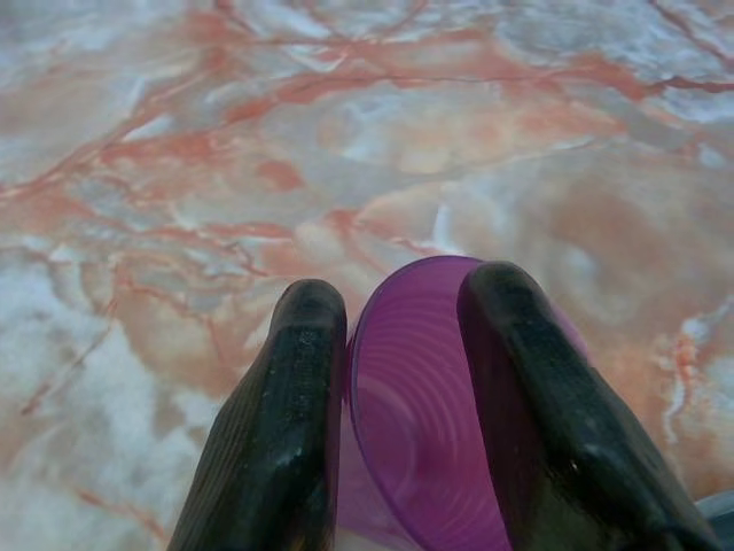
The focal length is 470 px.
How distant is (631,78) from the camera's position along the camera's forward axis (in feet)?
1.158

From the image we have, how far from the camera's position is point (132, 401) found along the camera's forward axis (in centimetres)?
18.6

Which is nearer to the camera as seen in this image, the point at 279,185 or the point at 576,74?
the point at 279,185

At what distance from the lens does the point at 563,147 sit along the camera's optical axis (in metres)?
0.300

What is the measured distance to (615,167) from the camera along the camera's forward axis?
294 millimetres

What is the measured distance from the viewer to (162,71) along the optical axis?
301 millimetres

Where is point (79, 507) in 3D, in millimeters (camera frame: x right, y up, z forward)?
(-102, -81, 165)

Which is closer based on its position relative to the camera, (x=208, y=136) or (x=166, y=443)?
(x=166, y=443)

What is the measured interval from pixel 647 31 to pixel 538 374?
1.486 ft

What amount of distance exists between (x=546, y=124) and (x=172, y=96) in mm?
242

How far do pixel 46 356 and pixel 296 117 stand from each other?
0.609ft

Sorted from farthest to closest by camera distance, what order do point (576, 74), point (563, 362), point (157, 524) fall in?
point (576, 74)
point (157, 524)
point (563, 362)

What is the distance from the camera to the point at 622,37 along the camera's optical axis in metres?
0.387

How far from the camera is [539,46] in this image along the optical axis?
36.5 centimetres

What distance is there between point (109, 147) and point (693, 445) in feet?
1.065

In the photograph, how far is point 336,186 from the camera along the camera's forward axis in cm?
26.1

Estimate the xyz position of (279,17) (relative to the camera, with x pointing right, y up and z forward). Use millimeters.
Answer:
(-68, 195, 349)

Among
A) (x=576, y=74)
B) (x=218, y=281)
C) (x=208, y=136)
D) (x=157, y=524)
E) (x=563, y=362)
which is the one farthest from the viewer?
(x=576, y=74)

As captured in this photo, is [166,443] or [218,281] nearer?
[166,443]

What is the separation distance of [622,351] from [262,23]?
0.322m

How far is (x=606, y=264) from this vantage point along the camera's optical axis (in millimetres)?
249

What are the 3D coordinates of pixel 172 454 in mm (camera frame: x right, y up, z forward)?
(-75, -67, 177)

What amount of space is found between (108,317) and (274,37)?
0.770 ft
